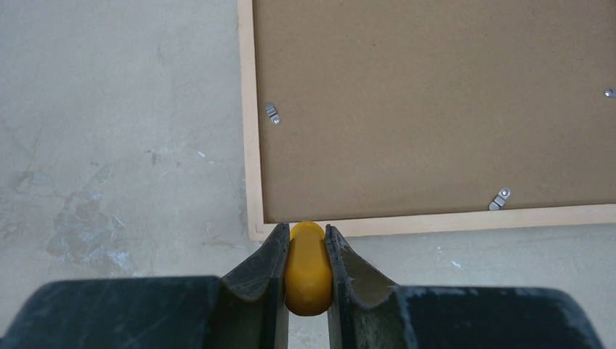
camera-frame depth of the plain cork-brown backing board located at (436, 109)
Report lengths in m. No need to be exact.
about 0.27 metres

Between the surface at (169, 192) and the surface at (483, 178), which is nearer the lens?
the surface at (483, 178)

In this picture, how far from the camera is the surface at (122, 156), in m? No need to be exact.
about 0.33 metres

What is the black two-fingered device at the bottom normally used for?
It's a gripper, used for grasping and holding objects.

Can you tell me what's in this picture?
A black gripper holds a rounded yellow-orange object above a grey surface, where a brown board with a pale wooden border and small metal fittings lies.

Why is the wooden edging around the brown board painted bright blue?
The edging isn't blue; it's a pale, light wood colour.

